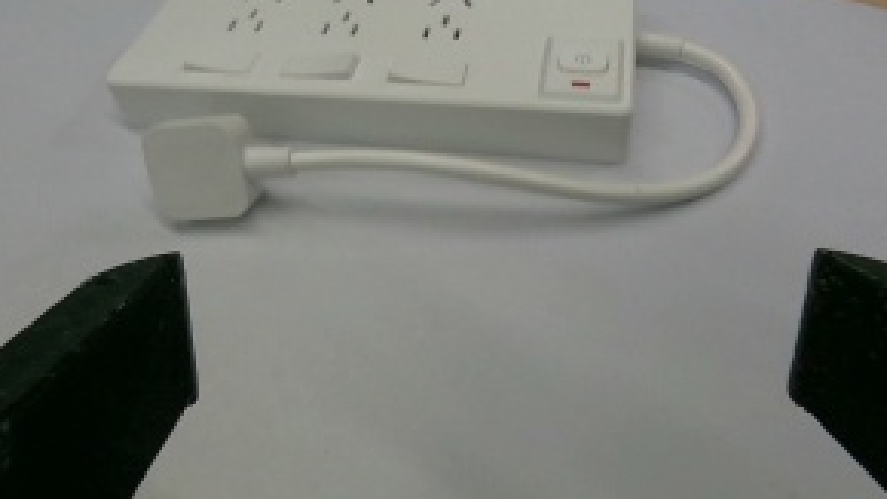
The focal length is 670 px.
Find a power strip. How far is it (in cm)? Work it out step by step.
Location: (417, 62)
Opposite edges: (121, 59), (631, 72)
Span in the image = √((631 - 121)² + (72 - 59)²) = 510 px
Real span ≈ 21.1 cm
Depth = focal length × real span / span in the image = 670 × 21.1 / 510 = 27.7 cm
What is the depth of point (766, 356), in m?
0.193
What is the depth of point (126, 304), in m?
0.077
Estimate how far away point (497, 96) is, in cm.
24.3
